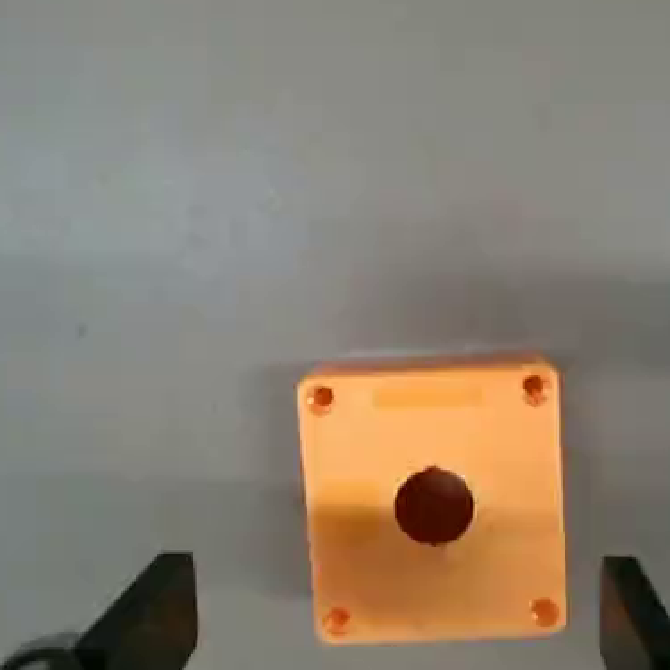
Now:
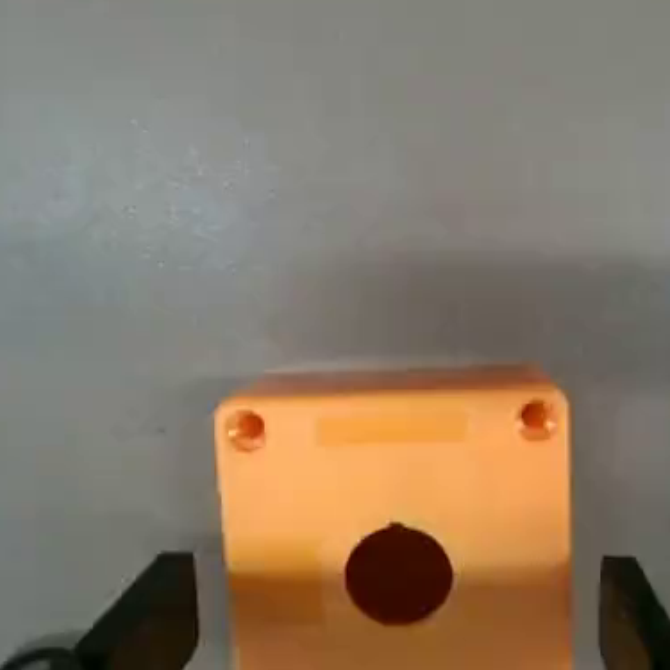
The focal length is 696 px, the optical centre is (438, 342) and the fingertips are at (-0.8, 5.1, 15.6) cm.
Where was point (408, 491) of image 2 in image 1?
[440, 442]
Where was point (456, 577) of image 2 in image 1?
[476, 506]
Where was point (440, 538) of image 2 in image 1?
[464, 476]
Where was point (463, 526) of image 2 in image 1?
[481, 467]
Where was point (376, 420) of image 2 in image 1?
[416, 390]
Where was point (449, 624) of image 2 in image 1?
[472, 542]
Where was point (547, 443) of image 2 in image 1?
[543, 406]
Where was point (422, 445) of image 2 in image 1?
[451, 408]
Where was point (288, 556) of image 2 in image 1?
[352, 493]
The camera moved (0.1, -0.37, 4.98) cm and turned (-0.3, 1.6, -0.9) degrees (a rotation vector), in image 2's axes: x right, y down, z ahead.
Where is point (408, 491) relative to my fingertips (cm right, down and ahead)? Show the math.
Match in image 1: (440, 442)
Lens distortion: small
With the camera's turn undone = (440, 442) rotated by (0.3, -1.6, 0.9) degrees = (419, 438)
Parallax in y = 438 - 491 = -53 px
Pixels from centre = 438 - 342 = 96 px
Depth = (focal length * move down - pixels from centre * move ahead) / parallax = (696 * (-0.37) - 96 * 4.98) / (-53) = (-257.52 - 478.08) / (-53) = -735.6 / (-53) = 13.9 cm
Right of the camera = (x - centre x) * depth / focal length = (408 - 438) * 13.9 / 696 = -0.6 cm
Down from the camera = (y - centre y) * depth / focal length = (491 - 342) * 13.9 / 696 = 3.0 cm
From the fingertips = (right, down, depth) - fingertips = (-0.6, 3.0, 13.9) - (-0.8, 5.1, 15.6) = (0.2, -2.1, -1.7) cm
Would closing now pinch that exact spot? no
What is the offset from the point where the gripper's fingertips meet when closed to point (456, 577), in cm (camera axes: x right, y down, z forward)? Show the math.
Match in image 1: (476, 506)
Lens distortion: small
With the camera's turn undone = (476, 506) rotated by (0.3, -1.6, 0.9) degrees = (454, 502)
Parallax in y = 502 - 577 = -75 px
Pixels from centre = 502 - 342 = 160 px
Depth = (focal length * move down - pixels from centre * move ahead) / parallax = (696 * (-0.37) - 160 * 4.98) / (-75) = (-257.52 - 796.8) / (-75) = -1054.32 / (-75) = 14.1 cm
Right of the camera = (x - centre x) * depth / focal length = (456 - 438) * 14.1 / 696 = 0.4 cm
Down from the camera = (y - centre y) * depth / focal length = (577 - 342) * 14.1 / 696 = 4.8 cm
From the fingertips = (right, down, depth) - fingertips = (0.4, 4.8, 14.1) - (-0.8, 5.1, 15.6) = (1.2, -0.3, -1.5) cm
Would closing now pinch that exact spot? yes
